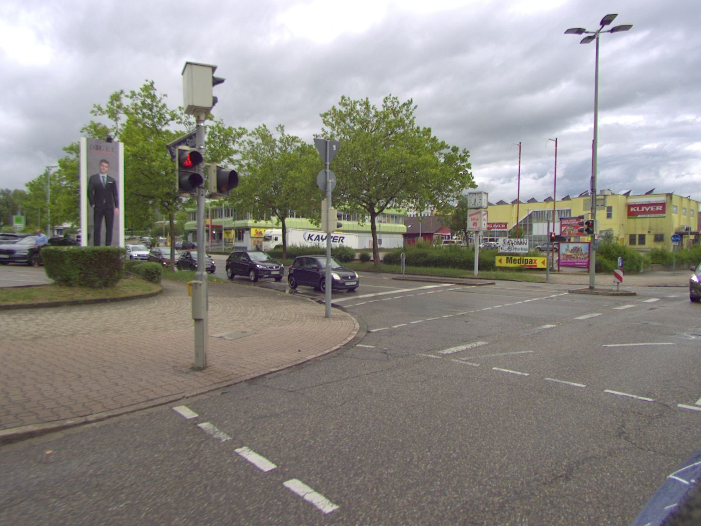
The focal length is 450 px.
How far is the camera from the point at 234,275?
26967 mm

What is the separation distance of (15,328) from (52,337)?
119 cm

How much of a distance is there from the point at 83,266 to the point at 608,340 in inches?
481

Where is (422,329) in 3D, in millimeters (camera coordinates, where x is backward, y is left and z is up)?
(-9959, -1580, -1400)

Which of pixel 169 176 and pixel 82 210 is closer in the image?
pixel 82 210

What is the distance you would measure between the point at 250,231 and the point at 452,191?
4012cm

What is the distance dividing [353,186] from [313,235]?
35.8 meters

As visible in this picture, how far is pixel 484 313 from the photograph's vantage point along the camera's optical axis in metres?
12.3

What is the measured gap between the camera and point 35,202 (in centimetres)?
5928

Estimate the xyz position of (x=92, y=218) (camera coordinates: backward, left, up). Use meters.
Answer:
(-17.18, 10.25, 1.70)

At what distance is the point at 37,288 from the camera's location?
10725 millimetres

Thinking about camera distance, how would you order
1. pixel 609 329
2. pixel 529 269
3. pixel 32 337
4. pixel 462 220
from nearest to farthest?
pixel 32 337 → pixel 609 329 → pixel 529 269 → pixel 462 220

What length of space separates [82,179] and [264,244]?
4534 centimetres

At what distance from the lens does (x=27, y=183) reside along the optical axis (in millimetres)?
58600

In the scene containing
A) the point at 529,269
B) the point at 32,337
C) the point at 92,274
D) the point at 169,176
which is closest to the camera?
the point at 32,337

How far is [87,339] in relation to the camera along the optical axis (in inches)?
277

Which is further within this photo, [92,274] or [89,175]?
[89,175]

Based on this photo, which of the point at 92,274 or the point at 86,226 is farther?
the point at 86,226

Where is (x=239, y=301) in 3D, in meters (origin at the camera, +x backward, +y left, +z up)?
(-13.85, 3.47, -1.18)

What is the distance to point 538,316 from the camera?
38.7 feet

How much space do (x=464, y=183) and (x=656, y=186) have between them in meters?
71.2

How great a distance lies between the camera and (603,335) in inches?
354

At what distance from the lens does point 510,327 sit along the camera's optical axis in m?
9.92
